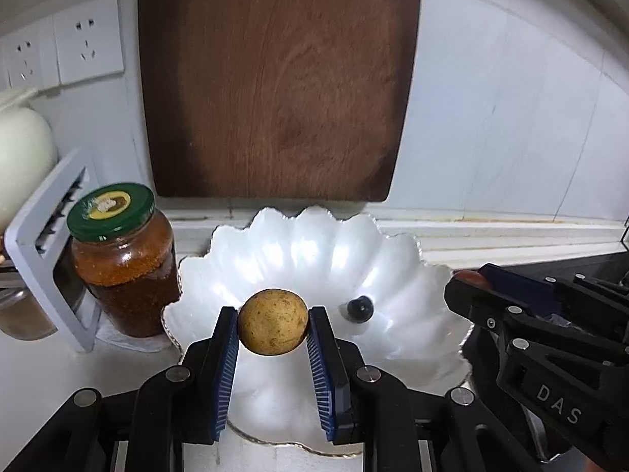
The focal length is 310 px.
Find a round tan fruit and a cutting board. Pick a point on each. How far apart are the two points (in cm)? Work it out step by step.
Round tan fruit: pixel (272, 321), depth ≈ 10.6 cm
Cutting board: pixel (281, 43), depth ≈ 24.4 cm
Offset in the image plane ≈ 20.3 cm
Depth offset = 24.4 - 10.6 = 13.8 cm
Distance = sqrt(offset in the image plane^2 + depth offset^2) = sqrt(20.3^2 + 13.8^2) = 24.5 cm
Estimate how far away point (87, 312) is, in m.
0.289
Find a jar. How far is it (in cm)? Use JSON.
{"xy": [121, 261], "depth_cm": 23.6}
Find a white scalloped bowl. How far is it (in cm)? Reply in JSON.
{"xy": [403, 363], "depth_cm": 27.0}
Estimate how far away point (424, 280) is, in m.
0.313
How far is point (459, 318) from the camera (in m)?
0.252
